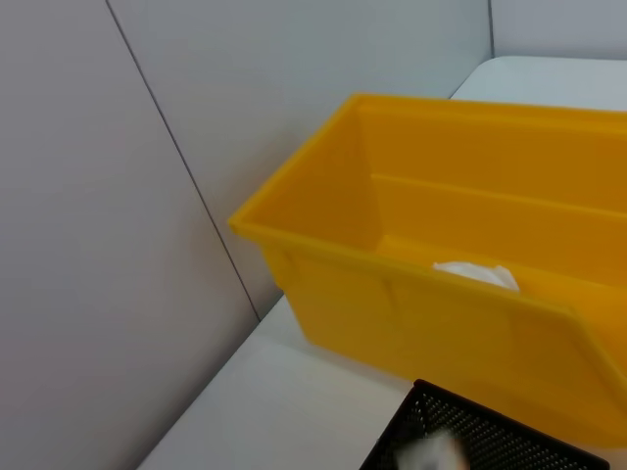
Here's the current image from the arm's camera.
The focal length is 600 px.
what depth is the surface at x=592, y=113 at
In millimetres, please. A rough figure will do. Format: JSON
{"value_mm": 313}
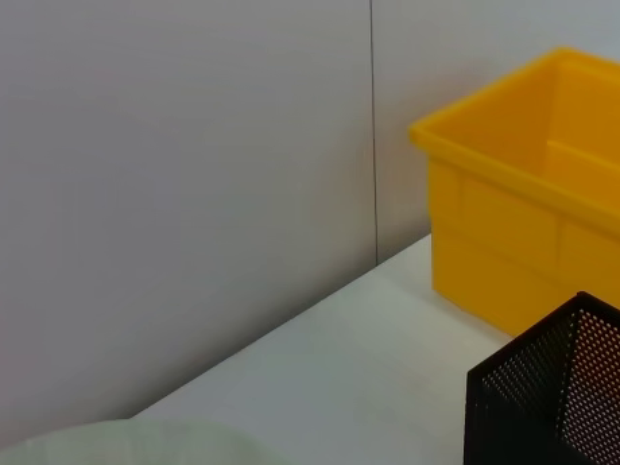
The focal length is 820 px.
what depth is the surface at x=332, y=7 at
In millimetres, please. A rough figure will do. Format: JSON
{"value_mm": 436}
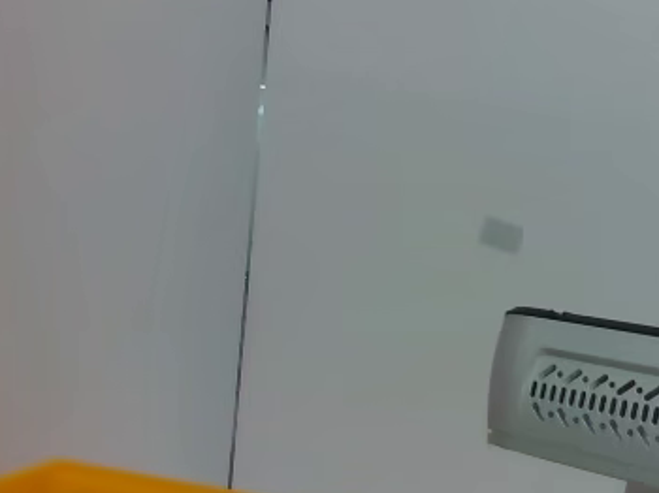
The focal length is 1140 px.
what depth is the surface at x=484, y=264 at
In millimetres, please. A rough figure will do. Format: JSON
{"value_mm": 821}
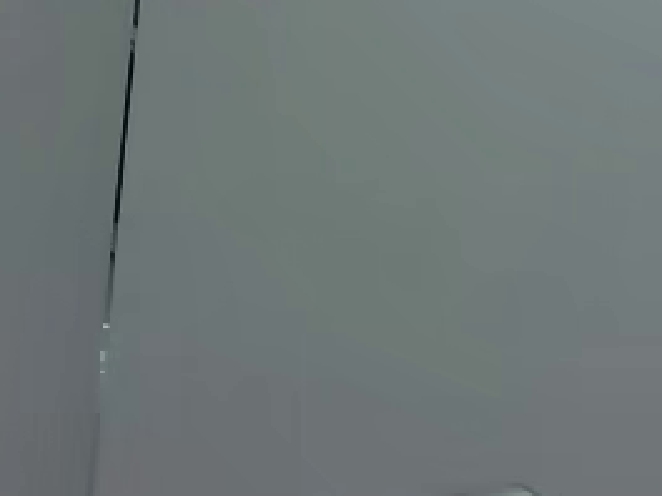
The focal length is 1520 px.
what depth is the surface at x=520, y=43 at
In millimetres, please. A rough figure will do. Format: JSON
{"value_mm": 880}
